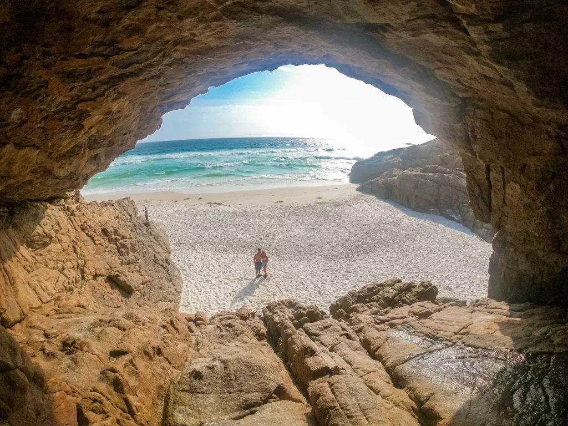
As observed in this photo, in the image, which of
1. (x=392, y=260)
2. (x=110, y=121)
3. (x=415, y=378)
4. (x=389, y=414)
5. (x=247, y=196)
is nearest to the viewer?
(x=389, y=414)

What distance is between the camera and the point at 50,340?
16.9 feet

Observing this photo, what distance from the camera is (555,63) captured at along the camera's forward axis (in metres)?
4.10

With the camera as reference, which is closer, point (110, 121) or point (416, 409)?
point (416, 409)

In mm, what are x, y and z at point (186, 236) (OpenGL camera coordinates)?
(-5813, -1375, -18188)

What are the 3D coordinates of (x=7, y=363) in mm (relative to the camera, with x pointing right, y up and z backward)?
(-3413, -1852, -3760)

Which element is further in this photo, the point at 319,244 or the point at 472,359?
the point at 319,244

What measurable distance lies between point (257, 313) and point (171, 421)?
6129mm

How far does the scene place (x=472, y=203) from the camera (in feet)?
30.6

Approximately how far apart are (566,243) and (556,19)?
5.01 meters

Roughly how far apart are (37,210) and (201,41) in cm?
554

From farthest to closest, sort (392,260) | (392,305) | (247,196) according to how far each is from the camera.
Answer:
(247,196) > (392,260) > (392,305)

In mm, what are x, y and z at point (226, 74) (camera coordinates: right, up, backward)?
(-1655, 3990, -8781)

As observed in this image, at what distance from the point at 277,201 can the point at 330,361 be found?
2070 centimetres

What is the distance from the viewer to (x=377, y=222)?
66.1 ft

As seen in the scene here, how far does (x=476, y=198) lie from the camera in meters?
9.05

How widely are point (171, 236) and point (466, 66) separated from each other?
16.7m

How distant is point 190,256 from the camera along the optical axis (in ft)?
50.8

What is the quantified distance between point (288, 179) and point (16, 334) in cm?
3561

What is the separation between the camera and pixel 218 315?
27.5 feet

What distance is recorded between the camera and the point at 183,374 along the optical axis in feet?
17.5

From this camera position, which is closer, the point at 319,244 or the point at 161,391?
the point at 161,391

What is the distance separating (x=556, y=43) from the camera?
12.9 ft
